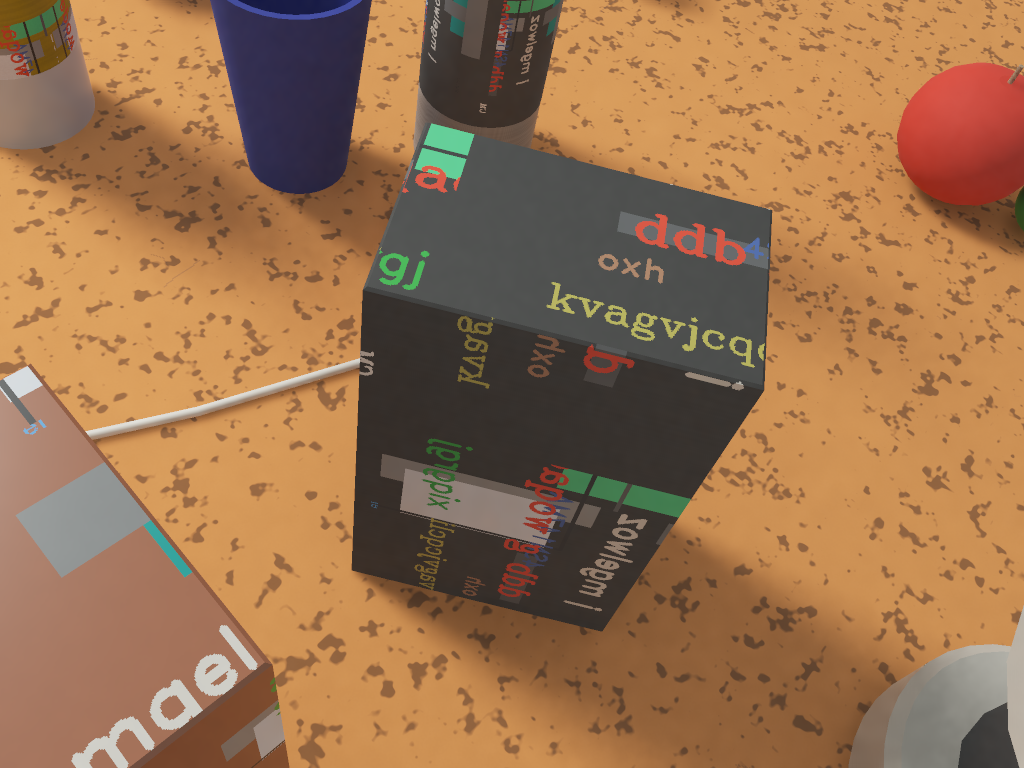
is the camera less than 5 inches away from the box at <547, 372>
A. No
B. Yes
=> A. No
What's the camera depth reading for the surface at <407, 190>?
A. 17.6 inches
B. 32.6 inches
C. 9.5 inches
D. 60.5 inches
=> C. 9.5 inches
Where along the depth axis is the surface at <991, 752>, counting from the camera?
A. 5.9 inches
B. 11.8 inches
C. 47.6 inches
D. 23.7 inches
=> B. 11.8 inches
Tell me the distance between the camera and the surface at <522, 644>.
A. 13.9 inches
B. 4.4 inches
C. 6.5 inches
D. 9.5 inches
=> A. 13.9 inches
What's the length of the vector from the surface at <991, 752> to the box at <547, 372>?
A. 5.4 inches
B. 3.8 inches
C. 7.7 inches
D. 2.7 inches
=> C. 7.7 inches
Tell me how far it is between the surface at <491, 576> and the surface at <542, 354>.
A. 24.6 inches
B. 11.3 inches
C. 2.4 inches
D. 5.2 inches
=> D. 5.2 inches
